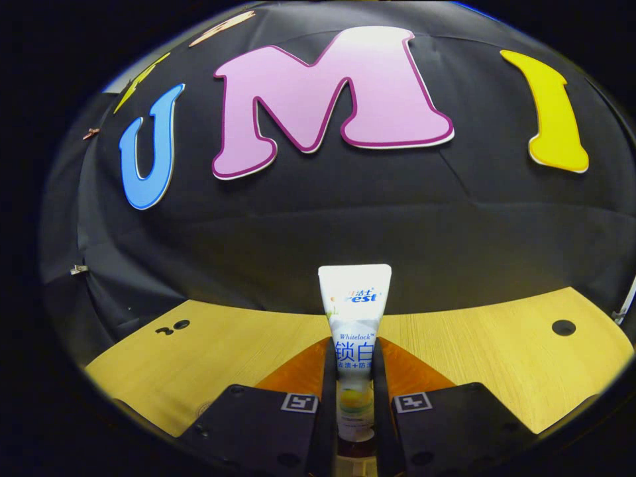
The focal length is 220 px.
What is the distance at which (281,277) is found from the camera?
40.0 cm

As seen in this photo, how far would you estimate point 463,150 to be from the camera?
0.209m

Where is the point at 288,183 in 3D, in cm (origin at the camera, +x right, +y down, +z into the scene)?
(-4.3, -8.8, 28.9)

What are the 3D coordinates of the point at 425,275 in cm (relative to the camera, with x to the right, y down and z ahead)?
(17.1, 6.7, 30.5)

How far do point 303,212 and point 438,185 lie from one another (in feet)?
0.633

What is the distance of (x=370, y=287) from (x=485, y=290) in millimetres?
311

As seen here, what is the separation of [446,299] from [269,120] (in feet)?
1.429

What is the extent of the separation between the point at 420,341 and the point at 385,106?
0.395 metres

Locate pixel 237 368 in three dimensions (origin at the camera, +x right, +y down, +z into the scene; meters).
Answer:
(-0.151, 0.248, 0.284)

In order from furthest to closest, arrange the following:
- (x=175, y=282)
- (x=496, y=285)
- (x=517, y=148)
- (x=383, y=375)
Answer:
(x=175, y=282), (x=496, y=285), (x=517, y=148), (x=383, y=375)

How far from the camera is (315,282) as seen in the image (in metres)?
0.380

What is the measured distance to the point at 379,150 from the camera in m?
0.239

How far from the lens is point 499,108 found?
6.35 inches

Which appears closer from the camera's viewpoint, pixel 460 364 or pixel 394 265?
pixel 460 364

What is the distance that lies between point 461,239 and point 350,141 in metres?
0.222

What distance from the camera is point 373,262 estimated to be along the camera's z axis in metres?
0.318

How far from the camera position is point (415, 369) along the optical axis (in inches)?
3.23

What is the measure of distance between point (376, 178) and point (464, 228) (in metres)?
0.151

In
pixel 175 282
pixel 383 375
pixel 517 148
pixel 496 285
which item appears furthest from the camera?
pixel 175 282

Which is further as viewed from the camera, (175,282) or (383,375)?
(175,282)

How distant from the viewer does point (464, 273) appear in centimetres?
28.3

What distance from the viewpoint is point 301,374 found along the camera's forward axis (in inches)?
3.48
